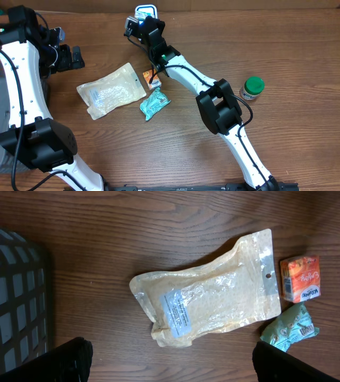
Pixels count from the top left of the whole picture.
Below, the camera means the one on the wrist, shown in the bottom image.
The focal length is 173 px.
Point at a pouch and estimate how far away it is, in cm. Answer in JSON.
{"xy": [210, 304], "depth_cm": 26.8}
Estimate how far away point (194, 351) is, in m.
0.33
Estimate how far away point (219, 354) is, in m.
0.33
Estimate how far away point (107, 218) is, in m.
0.25
